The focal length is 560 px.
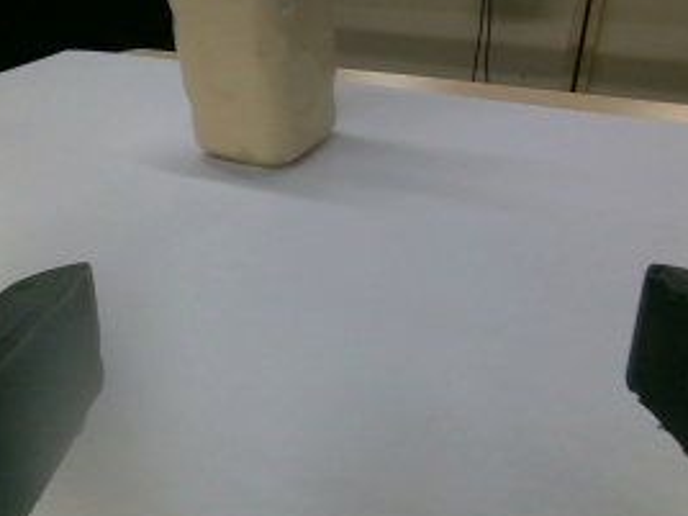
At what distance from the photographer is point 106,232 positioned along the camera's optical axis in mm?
303

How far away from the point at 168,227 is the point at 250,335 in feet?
0.350

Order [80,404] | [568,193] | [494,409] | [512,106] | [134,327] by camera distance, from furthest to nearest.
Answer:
[512,106] → [568,193] → [134,327] → [494,409] → [80,404]

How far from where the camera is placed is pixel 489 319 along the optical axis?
232 mm

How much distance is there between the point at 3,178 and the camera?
0.368m

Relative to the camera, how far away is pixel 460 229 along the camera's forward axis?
28.8cm

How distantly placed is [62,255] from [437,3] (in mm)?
1413

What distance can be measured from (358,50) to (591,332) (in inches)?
61.19

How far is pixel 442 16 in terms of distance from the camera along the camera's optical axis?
1479mm

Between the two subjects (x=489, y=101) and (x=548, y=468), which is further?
(x=489, y=101)

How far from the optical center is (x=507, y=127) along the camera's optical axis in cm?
39.6

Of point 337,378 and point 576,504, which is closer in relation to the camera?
point 576,504

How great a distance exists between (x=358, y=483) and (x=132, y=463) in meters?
0.074

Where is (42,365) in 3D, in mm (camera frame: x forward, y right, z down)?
(72, -40, 14)

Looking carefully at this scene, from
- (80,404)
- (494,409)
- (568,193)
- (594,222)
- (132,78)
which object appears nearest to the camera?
(80,404)

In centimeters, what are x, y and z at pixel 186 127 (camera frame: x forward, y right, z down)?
(42.8, -12.4, -10.3)

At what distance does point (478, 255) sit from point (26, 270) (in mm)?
226

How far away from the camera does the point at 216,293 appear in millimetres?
254

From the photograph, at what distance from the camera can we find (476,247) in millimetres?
275

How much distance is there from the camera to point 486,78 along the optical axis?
5.002 feet

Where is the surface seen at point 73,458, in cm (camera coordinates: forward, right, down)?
(18.4, -9.1, 6.8)

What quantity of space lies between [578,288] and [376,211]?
0.365ft
